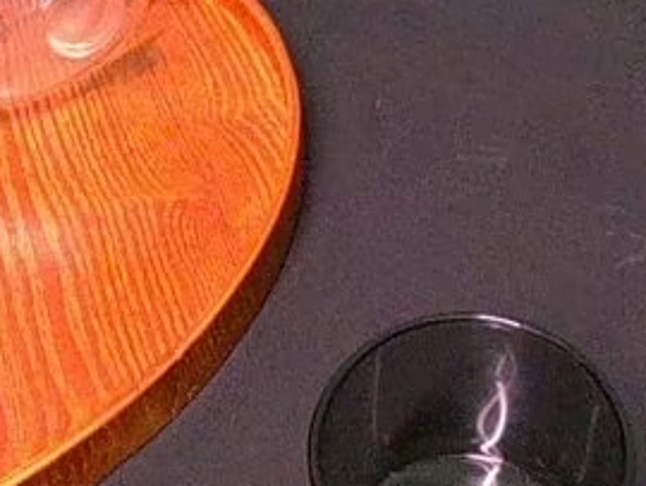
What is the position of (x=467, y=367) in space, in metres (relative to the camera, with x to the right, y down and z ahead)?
(0.034, 0.029, 0.220)

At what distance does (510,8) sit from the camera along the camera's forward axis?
40.0cm

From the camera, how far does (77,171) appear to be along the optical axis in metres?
0.340

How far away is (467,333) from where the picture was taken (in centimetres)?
21.2

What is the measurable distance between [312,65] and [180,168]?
3.07 inches

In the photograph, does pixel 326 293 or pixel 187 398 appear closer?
pixel 187 398

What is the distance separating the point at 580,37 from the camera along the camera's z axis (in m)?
0.382

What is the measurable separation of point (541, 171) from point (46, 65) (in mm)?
177

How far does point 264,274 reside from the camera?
0.293m

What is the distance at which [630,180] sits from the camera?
0.319m

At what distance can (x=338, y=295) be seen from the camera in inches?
11.59

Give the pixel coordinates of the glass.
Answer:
(470, 477)

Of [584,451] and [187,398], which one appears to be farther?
[187,398]

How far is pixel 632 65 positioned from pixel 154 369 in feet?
0.737

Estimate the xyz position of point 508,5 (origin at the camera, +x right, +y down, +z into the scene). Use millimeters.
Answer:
(80, -102, 401)

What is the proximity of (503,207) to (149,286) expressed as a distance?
11.8 centimetres

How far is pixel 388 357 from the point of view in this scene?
21.2cm

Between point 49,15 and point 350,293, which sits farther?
point 49,15
